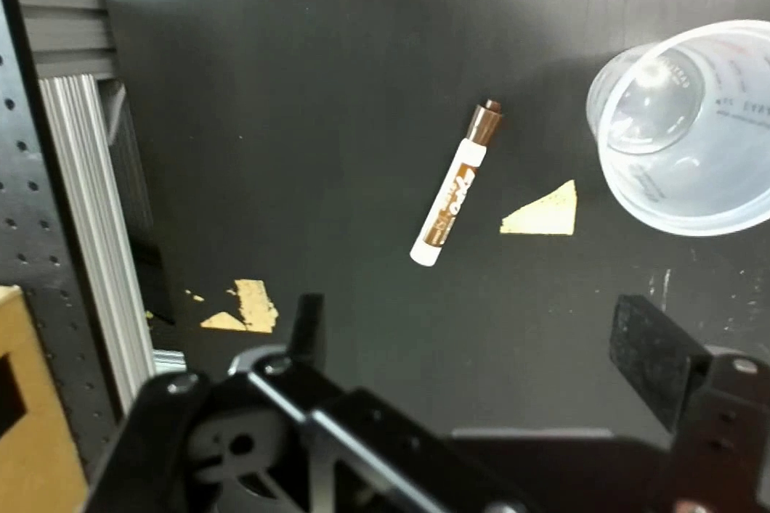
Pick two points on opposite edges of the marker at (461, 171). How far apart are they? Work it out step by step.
Real span ≈ 12.2 cm
Edge pixels: (420, 263), (494, 101)
Span in the image = √((494 - 420)² + (263 - 101)²) = 178 px
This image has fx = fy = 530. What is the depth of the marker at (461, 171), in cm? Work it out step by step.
Depth = focal length · real span / span in the image = 530 · 12.2 / 178 = 36.3 cm
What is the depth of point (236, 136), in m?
0.389
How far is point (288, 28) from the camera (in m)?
0.352
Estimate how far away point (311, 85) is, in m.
0.364
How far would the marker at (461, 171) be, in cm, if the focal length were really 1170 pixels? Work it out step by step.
Depth = focal length · real span / span in the image = 1170 · 12.2 / 178 = 80.2 cm
